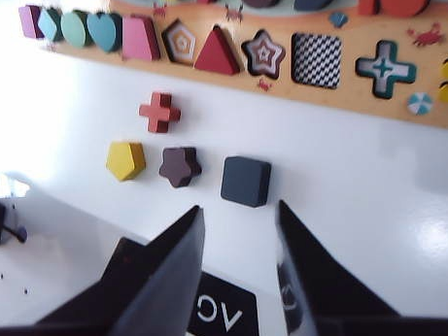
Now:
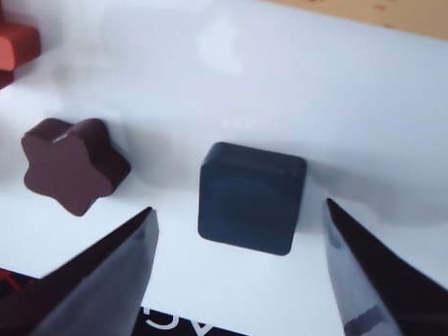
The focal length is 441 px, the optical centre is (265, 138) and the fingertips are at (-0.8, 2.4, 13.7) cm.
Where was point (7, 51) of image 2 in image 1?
[167, 113]
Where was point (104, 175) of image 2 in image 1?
[189, 167]
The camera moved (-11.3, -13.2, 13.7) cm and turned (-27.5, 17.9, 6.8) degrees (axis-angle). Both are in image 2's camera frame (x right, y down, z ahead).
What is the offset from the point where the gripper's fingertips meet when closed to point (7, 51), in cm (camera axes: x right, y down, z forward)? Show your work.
In image 1: (167, 113)
Lens distortion: small
Without the rotation = (167, 113) rotated by (27.5, -17.9, -6.8) degrees = (-48, -121)
Disparity in y = -121 − 51 = -172 px
Pixels from centre = -121 − 138 = -259 px
Depth = (focal length × move down − pixels from centre × move ahead) ÷ disparity = (441 × (-13.2) − (-259) × 13.7) ÷ (-172) = (-5821.2 − (-3548.3)) ÷ (-172) = -2272.9 ÷ (-172) = 13.2 cm
Right of the camera = (x − centre x) × depth ÷ focal length = (7 − 265) × 13.2 ÷ 441 = -7.7 cm
Down from the camera = (y − centre y) × depth ÷ focal length = (51 − 138) × 13.2 ÷ 441 = -2.6 cm
Offset = (right, down, depth) − fingertips = (-7.7, -2.6, 13.2) − (-0.8, 2.4, 13.7) = (-6.9, -5.0, -0.5) cm
Between the fingers? no
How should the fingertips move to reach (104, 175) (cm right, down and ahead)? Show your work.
In image 1: (189, 167)
Lens distortion: small
Without the rotation = (189, 167) rotated by (27.5, -17.9, -6.8) degrees = (7, -46)
Disparity in y = -46 − 175 = -221 px
Pixels from centre = -46 − 138 = -184 px
Depth = (focal length × move down − pixels from centre × move ahead) ÷ disparity = (441 × (-13.2) − (-184) × 13.7) ÷ (-221) = (-5821.2 − (-2520.8)) ÷ (-221) = -3300.4 ÷ (-221) = 14.9 cm
Right of the camera = (x − centre x) × depth ÷ focal length = (104 − 265) × 14.9 ÷ 441 = -5.4 cm
Down from the camera = (y − centre y) × depth ÷ focal length = (175 − 138) × 14.9 ÷ 441 = 1.3 cm
Offset = (right, down, depth) − fingertips = (-5.4, 1.3, 14.9) − (-0.8, 2.4, 13.7) = (-4.6, -1.1, 1.2) cm
Between the fingers? no
